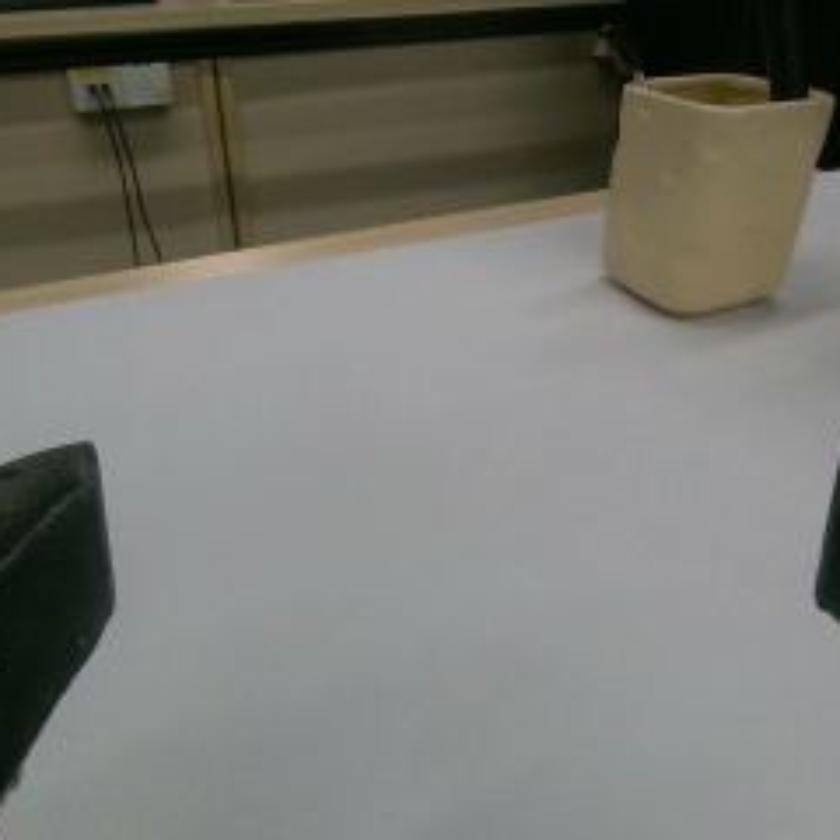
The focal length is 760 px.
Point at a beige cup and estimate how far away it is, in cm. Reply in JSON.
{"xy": [719, 148], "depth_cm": 35.4}
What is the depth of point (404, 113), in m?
1.615
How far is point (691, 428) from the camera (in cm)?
32.2
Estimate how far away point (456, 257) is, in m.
0.486
